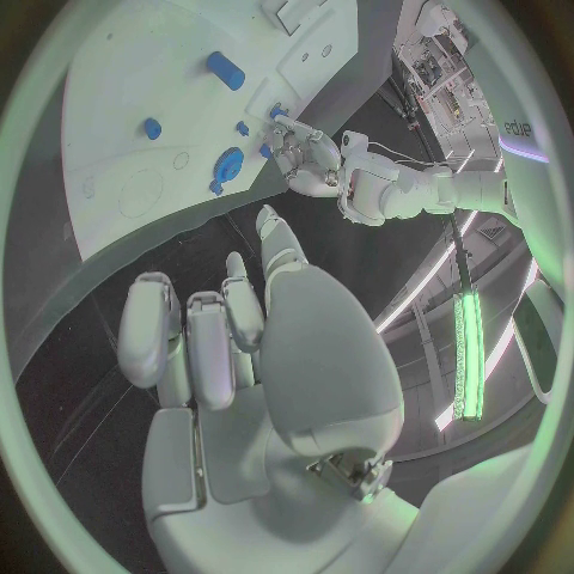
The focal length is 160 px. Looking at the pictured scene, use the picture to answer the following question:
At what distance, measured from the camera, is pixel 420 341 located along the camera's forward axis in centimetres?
208.4

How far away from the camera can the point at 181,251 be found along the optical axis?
0.71 metres

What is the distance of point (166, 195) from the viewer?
18.6cm

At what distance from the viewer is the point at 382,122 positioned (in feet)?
2.00

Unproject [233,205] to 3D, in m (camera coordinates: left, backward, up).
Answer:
(0.136, -0.428, 0.186)

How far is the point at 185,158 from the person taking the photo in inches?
6.59

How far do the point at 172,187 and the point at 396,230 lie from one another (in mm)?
1315

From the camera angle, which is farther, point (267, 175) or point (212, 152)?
point (267, 175)

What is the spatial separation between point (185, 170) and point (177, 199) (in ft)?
0.15

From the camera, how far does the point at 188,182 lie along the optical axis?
0.21 meters

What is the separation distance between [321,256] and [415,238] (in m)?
0.80

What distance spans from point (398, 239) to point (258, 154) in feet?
3.86

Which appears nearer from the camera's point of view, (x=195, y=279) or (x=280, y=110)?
(x=280, y=110)

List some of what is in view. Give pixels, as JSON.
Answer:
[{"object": "board", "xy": [118, 72]}]

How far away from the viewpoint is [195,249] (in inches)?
30.43

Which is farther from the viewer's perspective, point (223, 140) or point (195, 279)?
point (195, 279)

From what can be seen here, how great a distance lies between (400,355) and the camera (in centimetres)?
218.8

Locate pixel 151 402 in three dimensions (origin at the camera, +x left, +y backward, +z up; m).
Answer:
(0.519, -0.455, -0.371)
